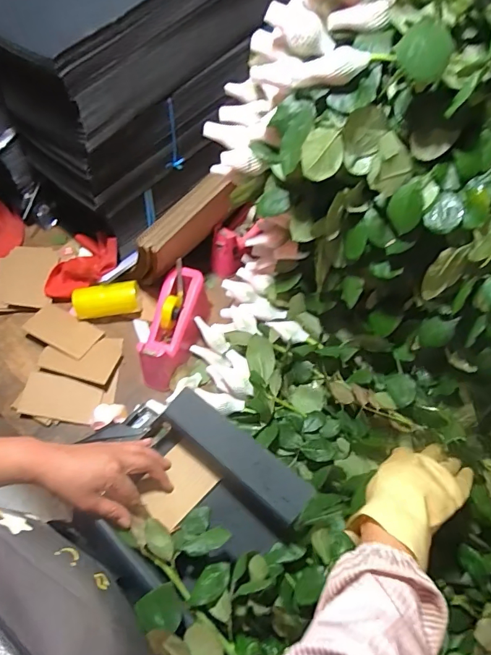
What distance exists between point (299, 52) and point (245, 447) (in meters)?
0.468

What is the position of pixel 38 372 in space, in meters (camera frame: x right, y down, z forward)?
(-0.391, 0.086, 0.766)

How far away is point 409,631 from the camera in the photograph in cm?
34.5

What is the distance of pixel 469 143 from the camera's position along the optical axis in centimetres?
49.1

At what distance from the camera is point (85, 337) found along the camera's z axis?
816 millimetres

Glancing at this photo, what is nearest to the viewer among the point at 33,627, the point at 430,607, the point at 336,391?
the point at 33,627

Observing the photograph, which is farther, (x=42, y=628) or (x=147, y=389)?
(x=147, y=389)

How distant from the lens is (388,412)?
615mm

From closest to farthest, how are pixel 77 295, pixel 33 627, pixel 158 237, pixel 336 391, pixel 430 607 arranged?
pixel 33 627, pixel 430 607, pixel 336 391, pixel 158 237, pixel 77 295

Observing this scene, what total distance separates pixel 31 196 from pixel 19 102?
22.3cm

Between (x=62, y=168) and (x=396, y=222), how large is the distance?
1.920ft

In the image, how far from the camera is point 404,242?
0.530m

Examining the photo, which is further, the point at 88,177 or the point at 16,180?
the point at 16,180

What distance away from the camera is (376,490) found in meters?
0.494

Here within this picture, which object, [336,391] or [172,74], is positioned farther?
[172,74]

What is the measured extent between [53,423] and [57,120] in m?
0.499

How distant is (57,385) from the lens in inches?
29.69

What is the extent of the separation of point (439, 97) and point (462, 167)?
0.254 ft

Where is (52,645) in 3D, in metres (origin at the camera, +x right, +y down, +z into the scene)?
(-0.113, 0.185, 0.221)

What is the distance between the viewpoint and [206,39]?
0.750 metres

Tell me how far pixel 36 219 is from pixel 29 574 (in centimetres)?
89.4

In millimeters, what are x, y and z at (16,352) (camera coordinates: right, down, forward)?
(-465, 52, 824)

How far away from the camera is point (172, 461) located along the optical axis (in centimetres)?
57.1
